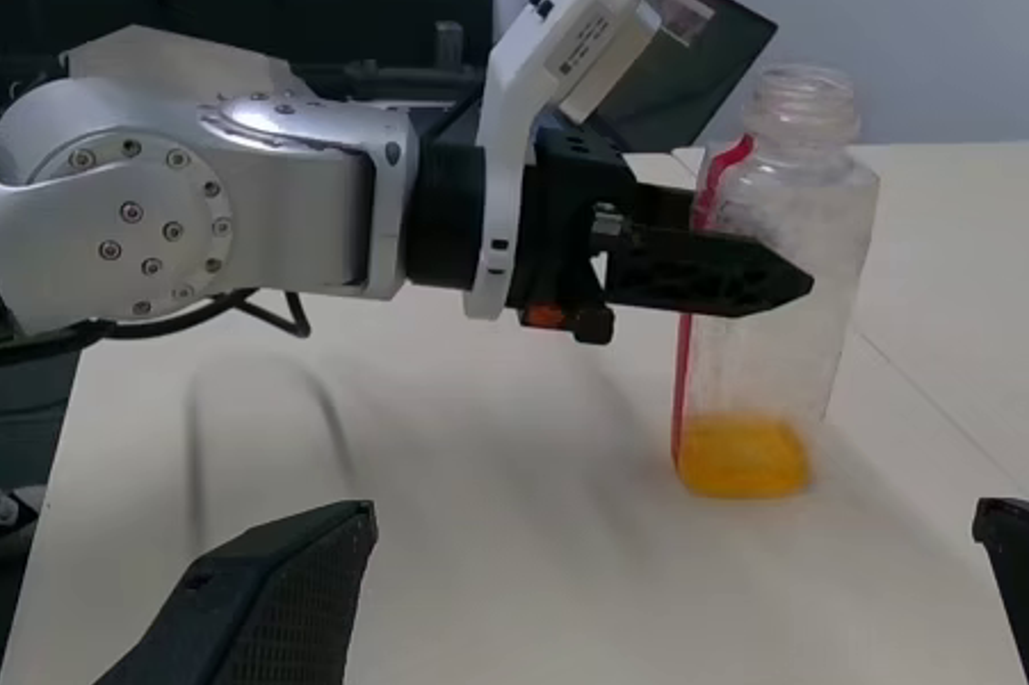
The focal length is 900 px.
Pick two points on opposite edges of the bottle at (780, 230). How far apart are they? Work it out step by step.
Physical size ≈ 16.2 cm
Edge pixels: (732, 495), (810, 66)
Size in pixels = sqrt((810 - 732)^2 + (495 - 66)^2) = 436 px
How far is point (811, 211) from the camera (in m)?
0.29
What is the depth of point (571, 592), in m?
0.32
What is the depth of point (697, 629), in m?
0.31
